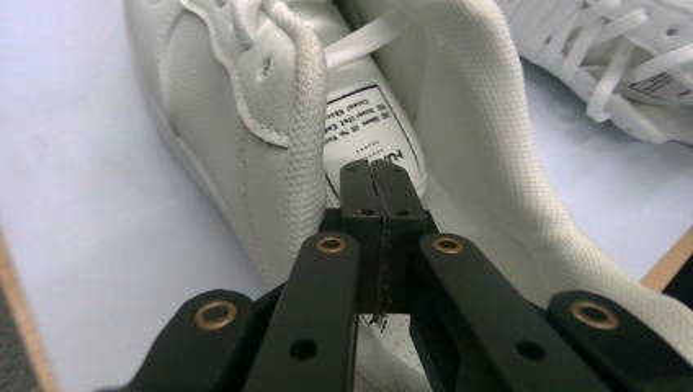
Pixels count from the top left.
What's the distance to the spot at pixel 427,255 from the camera position?
a: 7 cm
b: 5 cm
c: 11 cm
a
Do you think the spot at pixel 365,193 or the spot at pixel 317,260 is closer to the camera?
a: the spot at pixel 317,260
b: the spot at pixel 365,193
a
What's the 3D distance the spot at pixel 576,301 to the spot at pixel 381,278?
a: 2 cm
b: 1 cm
c: 4 cm
c
